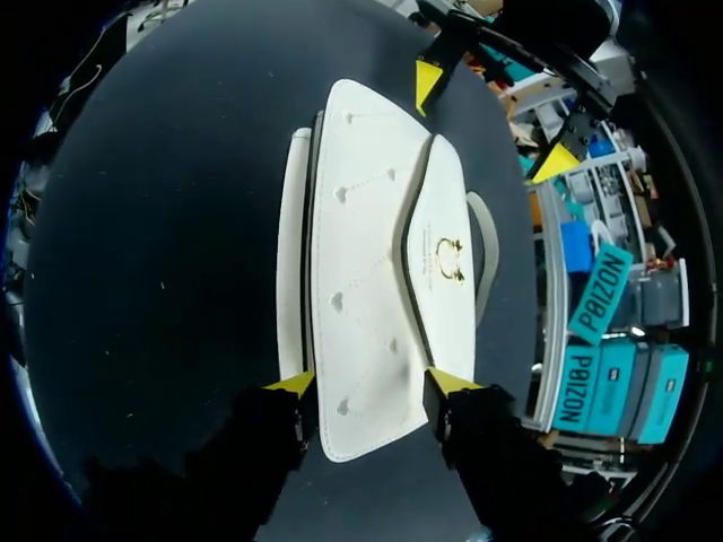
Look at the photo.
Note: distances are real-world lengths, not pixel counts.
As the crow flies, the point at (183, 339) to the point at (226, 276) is 4.6cm.
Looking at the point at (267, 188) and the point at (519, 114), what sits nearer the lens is the point at (267, 188).
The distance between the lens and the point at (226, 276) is 11.8cm.
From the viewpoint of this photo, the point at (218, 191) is 11.6cm away.
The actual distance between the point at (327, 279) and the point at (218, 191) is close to 9.5cm.
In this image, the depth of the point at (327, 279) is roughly 9.7cm.
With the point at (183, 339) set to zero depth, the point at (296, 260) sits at 4.3cm.
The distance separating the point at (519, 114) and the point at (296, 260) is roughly 370.7cm.
